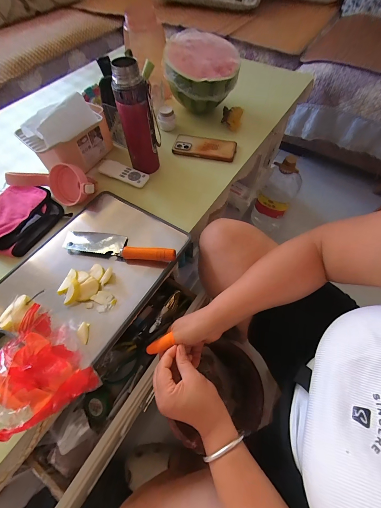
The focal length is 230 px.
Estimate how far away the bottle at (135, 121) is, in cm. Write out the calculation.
Opposite edges: (124, 56), (149, 174)
Actual size across the line of sight ≈ 25.9 cm
Size in the image = √((149 - 124)² + (174 - 56)²) = 121 px
Depth = focal length × actual size / size in the image = 230 × 25.9 / 121 = 49.2 cm
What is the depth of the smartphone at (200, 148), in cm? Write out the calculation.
Opposite edges: (174, 143), (236, 152)
Actual size across the line of sight ≈ 16.9 cm
Size in the image = √((236 - 174)² + (152 - 143)²) = 63 px
Depth = focal length × actual size / size in the image = 230 × 16.9 / 63 = 61.7 cm
